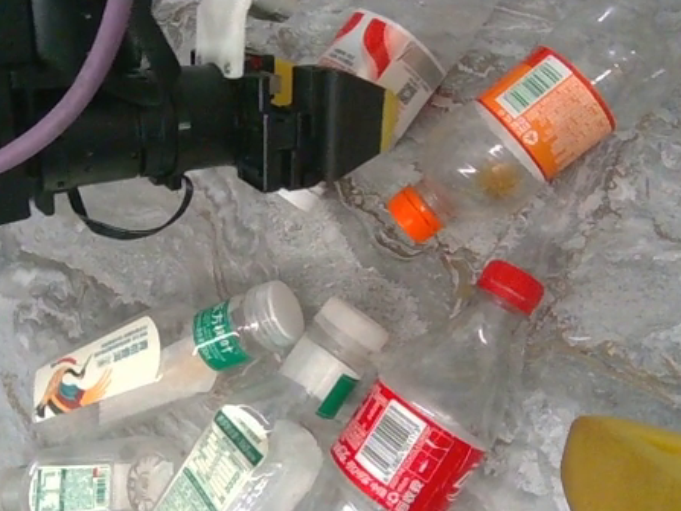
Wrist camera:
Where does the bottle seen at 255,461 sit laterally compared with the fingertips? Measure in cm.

left 0.6 cm

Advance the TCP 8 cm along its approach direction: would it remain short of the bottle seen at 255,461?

yes

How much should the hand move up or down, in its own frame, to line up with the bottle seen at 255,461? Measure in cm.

down 17.4 cm

